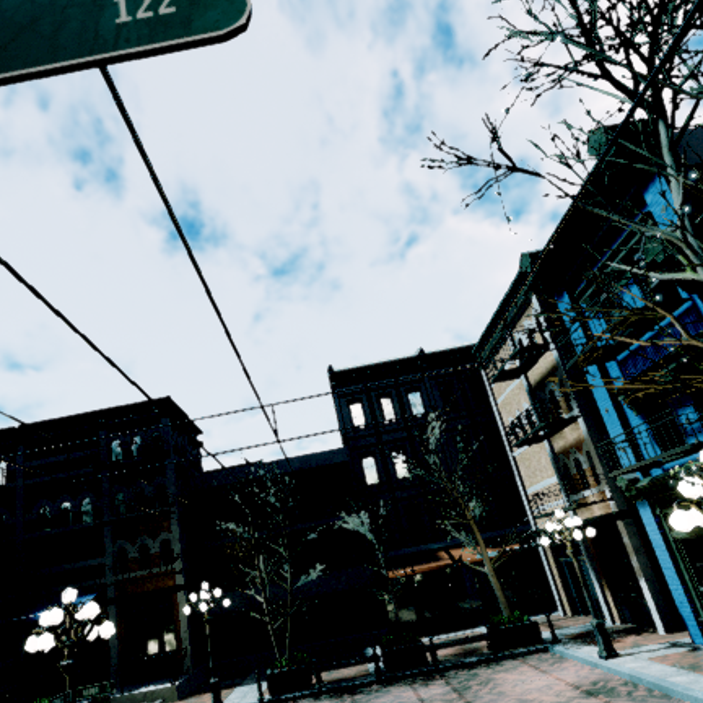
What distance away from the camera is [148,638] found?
2037 centimetres

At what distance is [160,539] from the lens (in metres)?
21.7

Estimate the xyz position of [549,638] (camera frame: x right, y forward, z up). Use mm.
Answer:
(6315, 16880, -9405)

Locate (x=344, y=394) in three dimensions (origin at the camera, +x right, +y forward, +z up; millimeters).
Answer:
(-549, 28234, -2503)

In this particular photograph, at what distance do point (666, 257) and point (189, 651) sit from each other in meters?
21.0

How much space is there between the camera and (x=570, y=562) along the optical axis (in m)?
20.8

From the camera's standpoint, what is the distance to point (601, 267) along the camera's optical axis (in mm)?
14602

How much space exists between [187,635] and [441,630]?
11.3 meters

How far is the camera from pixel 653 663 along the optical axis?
1196 centimetres

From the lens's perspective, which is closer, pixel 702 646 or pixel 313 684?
pixel 702 646

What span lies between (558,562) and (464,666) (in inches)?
308

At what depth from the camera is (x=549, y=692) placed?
11528mm

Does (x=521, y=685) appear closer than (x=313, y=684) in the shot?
Yes

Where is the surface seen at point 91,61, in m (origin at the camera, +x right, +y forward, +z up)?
(-0.67, 1.34, 0.74)

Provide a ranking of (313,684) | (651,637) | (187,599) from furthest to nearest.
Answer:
(187,599) > (313,684) > (651,637)

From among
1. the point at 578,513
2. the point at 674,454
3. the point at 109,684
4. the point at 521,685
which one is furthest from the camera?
the point at 578,513

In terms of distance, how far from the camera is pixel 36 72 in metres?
1.32

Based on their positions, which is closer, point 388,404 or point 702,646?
point 702,646

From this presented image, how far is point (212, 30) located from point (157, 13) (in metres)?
0.17

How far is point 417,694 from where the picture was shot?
43.6 feet

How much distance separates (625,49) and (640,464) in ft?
28.2

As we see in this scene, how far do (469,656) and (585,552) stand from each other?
5550 mm

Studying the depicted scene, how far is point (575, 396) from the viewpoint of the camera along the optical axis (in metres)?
17.5
